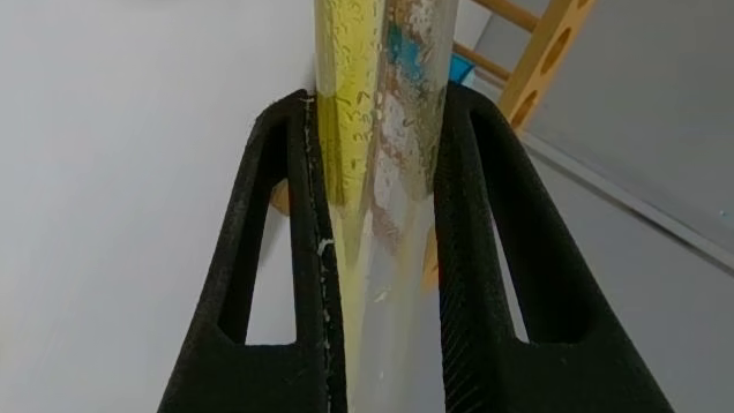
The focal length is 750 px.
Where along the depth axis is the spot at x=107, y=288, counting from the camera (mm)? 294 millimetres
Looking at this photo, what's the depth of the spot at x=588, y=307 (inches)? 3.8 inches
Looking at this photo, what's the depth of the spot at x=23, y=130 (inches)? 8.0 inches
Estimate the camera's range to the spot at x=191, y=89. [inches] 10.3 inches
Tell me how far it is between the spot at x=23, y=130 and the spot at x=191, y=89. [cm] 7.1 centimetres
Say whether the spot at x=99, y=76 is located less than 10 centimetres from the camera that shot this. no
